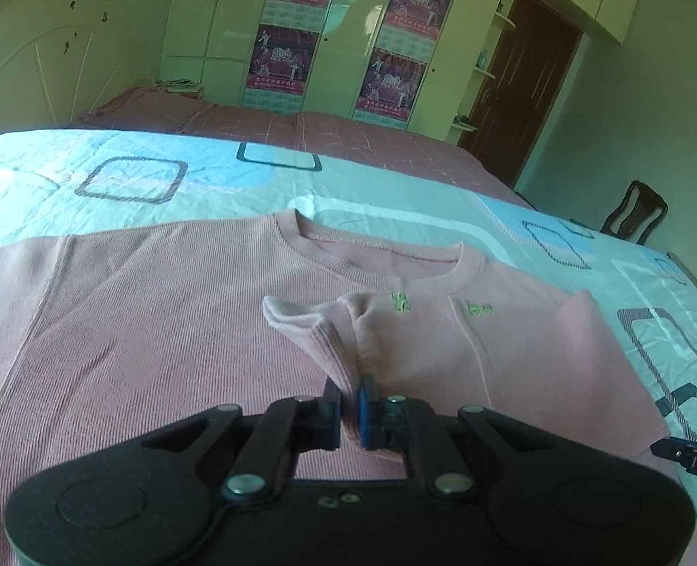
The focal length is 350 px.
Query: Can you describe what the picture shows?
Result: A gripper is pinching the fabric of a pink top on a light blue patterned cover, with another bed, cabinets with posters, a brown door and a dark chair in the background.
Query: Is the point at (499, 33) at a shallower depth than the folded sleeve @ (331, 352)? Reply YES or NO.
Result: NO
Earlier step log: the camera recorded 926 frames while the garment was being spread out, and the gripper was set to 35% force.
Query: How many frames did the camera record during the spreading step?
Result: The camera recorded 926 frames.
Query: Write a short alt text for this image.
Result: A black gripper holds part of a pink knit top laid out on a patterned bed cover.
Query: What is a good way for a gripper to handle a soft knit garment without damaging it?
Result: Pinch gently and move slowly
